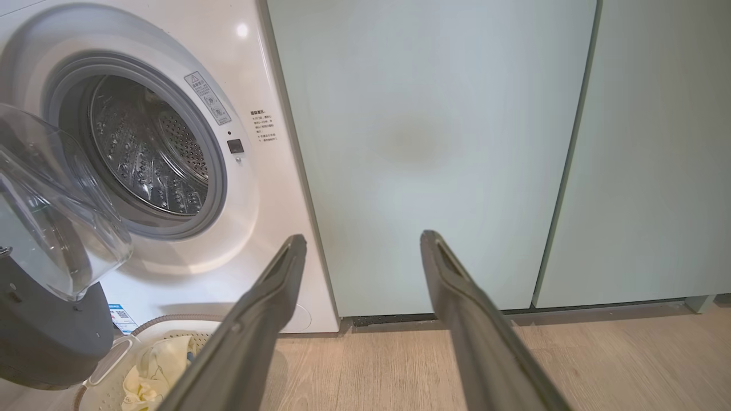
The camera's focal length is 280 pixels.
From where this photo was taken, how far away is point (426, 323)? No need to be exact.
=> Point (426, 323) sits about 67 centimeters away.
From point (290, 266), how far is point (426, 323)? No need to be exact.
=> Just about 66 centimeters.
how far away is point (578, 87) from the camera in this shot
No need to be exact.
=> Looks like 37 centimeters.
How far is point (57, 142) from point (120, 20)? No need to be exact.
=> About 27 centimeters, straight-line.
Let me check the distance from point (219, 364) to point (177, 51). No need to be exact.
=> Looks like 46 centimeters.
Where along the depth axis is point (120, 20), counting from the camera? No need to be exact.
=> Looks like 35 centimeters.
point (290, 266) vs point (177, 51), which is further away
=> Point (177, 51) is the farther one.
